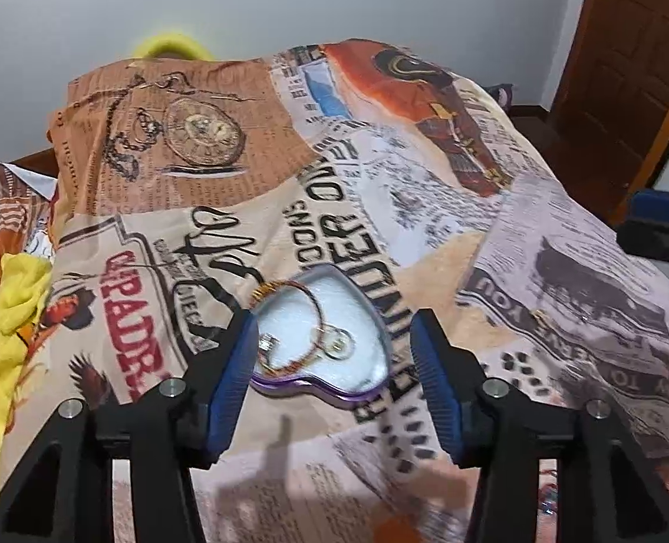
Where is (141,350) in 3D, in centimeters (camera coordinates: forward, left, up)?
(23.6, 14.1, -6.2)

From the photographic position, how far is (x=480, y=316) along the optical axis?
23.9cm

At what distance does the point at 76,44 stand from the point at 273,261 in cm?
125.9

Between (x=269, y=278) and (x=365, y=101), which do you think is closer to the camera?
(x=269, y=278)

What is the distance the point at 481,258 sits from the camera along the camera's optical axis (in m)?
0.27

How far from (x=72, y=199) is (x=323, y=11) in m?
1.17

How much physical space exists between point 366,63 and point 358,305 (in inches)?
22.45

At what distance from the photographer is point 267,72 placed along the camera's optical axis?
2.086 ft

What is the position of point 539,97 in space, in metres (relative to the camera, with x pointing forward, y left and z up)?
(1.799, -1.287, 1.044)

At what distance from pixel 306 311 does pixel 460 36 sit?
5.451 feet

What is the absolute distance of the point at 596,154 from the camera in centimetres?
152.1

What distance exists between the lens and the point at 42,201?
2.011 ft

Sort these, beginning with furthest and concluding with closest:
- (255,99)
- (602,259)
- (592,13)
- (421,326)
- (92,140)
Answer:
(592,13)
(255,99)
(92,140)
(602,259)
(421,326)

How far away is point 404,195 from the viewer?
345 millimetres

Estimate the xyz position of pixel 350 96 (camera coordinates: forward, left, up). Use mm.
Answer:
(608, -29, 318)

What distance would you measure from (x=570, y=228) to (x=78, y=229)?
1.867 feet

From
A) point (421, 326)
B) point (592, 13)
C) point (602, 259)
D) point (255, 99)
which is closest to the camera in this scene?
point (421, 326)

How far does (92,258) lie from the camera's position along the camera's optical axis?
356mm

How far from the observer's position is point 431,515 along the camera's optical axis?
15.5cm

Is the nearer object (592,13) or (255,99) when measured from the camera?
(255,99)

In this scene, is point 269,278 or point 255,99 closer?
point 269,278

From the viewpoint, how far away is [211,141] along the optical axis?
477 mm

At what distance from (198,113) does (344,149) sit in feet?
0.81
